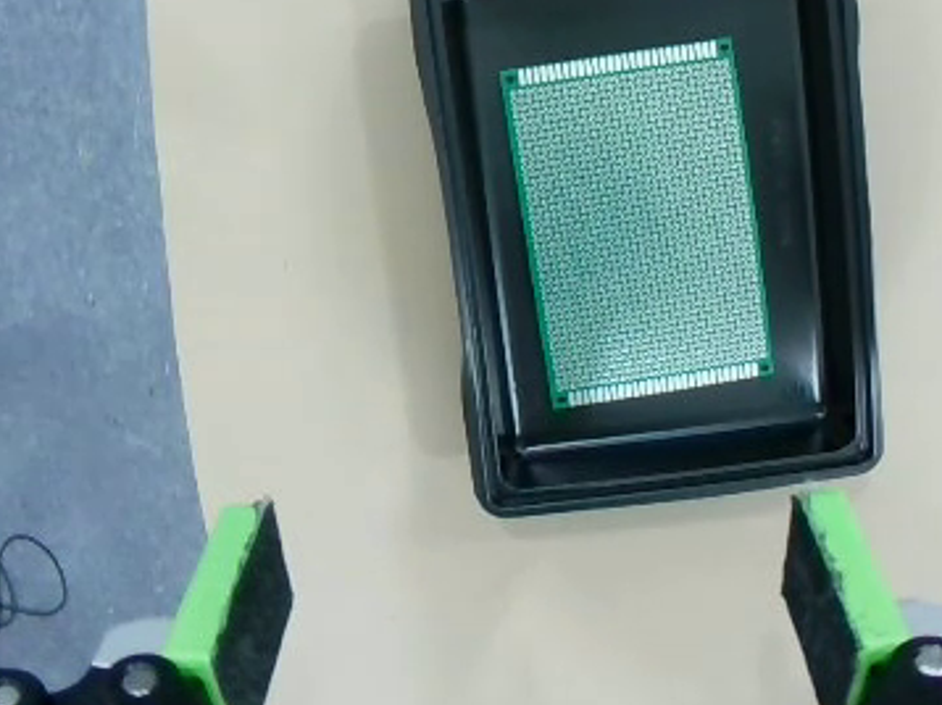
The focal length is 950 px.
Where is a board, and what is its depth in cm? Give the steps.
Pixel: (638, 227)
Opposite edges: (615, 53), (665, 391)
Apparent size = sqrt((665 - 615)^2 + (391 - 53)^2) = 342 px
Actual size: about 11.9 cm
Depth = focal length * actual size / apparent size = 950 * 11.9 / 342 = 33.1 cm
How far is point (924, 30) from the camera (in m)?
0.315
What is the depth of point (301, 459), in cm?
33.9
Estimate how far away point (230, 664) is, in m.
0.107
